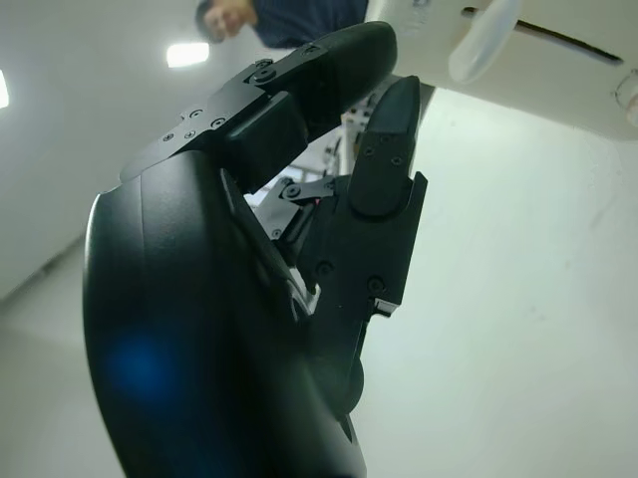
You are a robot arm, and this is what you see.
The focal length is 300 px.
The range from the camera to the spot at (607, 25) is 9 cm.
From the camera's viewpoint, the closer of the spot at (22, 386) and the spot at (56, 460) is the spot at (56, 460).
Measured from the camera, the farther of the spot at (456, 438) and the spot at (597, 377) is the spot at (456, 438).
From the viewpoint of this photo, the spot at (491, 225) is 26 cm away.
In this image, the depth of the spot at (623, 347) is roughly 15 cm.
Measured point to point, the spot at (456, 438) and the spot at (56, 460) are 212 cm apart.
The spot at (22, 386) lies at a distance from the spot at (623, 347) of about 257 cm.
